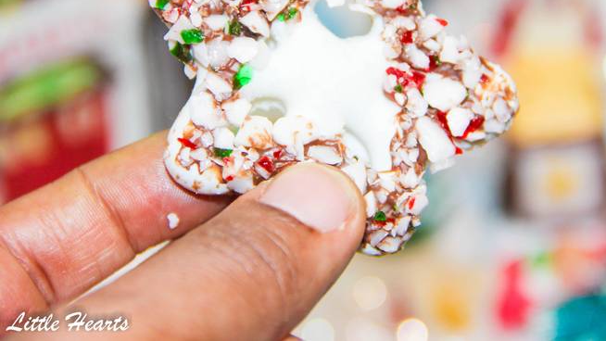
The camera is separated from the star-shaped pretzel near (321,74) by 16.7 centimeters.
